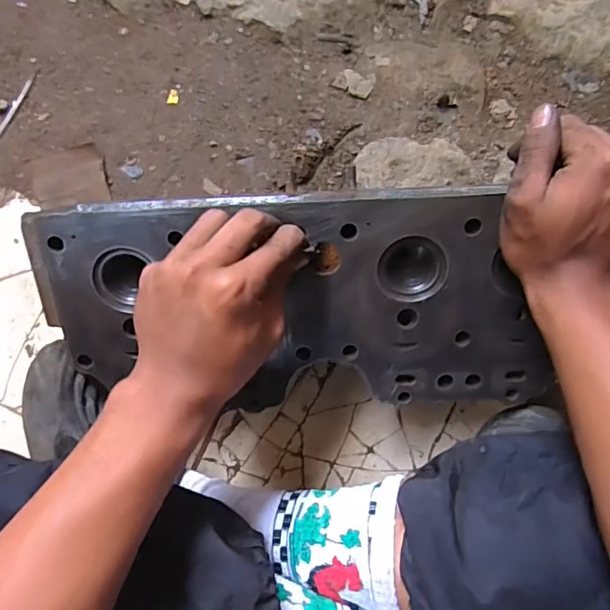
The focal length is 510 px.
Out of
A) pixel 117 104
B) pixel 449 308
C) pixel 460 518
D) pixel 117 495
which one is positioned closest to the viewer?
pixel 117 495

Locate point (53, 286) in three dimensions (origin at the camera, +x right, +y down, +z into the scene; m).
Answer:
(-0.187, -0.014, 0.380)

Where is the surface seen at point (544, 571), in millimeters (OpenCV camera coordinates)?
(140, 156, 299)

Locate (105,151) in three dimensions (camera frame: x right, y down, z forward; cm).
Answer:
(-21.1, -16.2, 53.9)

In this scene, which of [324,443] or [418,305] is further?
[324,443]

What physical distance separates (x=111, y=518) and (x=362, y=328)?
0.696ft

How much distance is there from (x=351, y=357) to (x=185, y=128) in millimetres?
317

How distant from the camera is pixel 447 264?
36.7 cm

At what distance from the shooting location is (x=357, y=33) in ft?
1.80

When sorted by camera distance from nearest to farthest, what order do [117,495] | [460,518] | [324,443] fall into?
[117,495] < [460,518] < [324,443]

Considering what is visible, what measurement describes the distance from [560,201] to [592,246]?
3.6 cm

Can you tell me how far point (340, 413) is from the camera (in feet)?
1.64

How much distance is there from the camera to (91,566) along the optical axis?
0.849 ft

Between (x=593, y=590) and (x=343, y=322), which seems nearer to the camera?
(x=593, y=590)

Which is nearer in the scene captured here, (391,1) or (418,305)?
(418,305)

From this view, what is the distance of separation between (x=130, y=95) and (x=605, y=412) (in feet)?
1.74

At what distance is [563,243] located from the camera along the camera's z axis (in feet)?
1.03

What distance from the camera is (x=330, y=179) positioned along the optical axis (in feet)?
1.74

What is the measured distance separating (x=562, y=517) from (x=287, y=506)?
0.20 meters

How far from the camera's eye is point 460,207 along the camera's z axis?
35.1 cm

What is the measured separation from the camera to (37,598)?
0.802 feet

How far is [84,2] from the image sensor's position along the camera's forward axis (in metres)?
0.56

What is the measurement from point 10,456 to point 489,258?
0.36 meters
